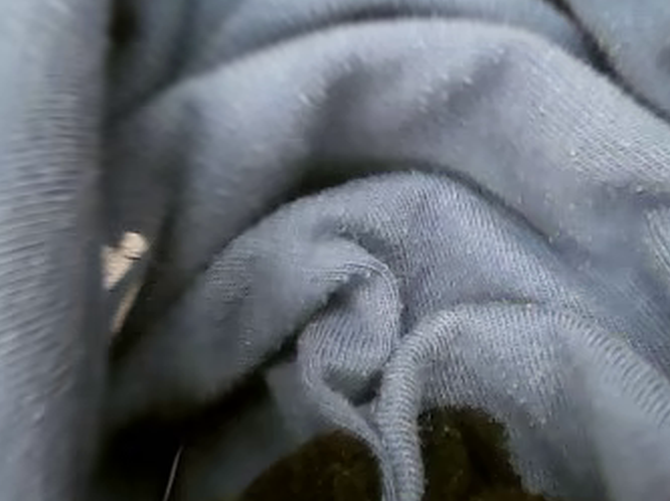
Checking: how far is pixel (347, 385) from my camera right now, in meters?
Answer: 0.096 m.
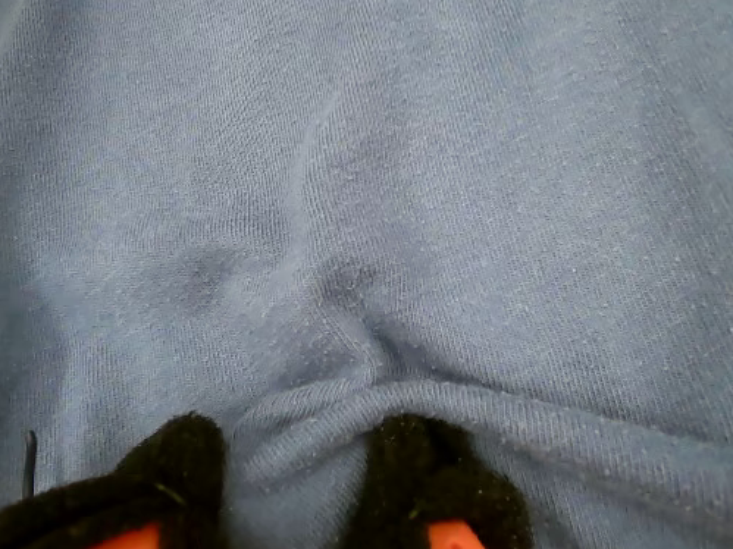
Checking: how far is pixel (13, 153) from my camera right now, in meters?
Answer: 0.119 m.
